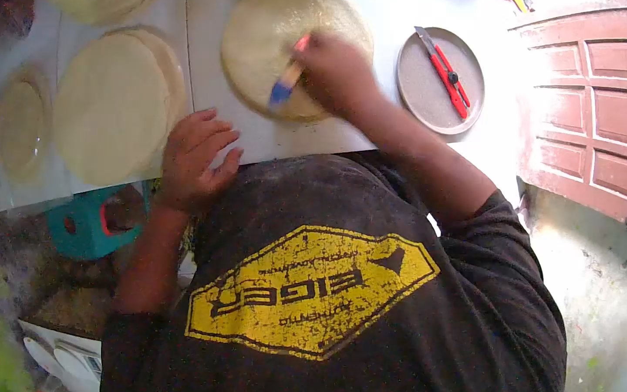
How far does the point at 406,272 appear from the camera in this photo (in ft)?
0.71

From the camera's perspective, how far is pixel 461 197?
0.28m

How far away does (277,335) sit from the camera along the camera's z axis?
192 mm

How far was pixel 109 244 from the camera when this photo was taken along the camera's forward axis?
1.003 feet

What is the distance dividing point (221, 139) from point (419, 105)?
31.5cm

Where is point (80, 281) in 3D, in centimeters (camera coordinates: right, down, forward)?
(-39.6, 15.0, 31.1)

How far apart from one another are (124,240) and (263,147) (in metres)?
0.25

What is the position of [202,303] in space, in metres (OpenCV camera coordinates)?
(-0.098, 0.097, 0.211)

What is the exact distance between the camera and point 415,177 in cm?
30.9

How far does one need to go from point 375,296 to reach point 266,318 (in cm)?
9.1

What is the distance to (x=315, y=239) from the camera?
0.25 m

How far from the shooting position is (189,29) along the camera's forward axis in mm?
330

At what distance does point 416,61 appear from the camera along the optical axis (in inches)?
15.16

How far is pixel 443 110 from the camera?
412mm

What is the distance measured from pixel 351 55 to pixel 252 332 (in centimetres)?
30.8

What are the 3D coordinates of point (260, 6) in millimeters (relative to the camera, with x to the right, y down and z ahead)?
(-79, -305, 345)

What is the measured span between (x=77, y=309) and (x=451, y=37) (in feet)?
2.83
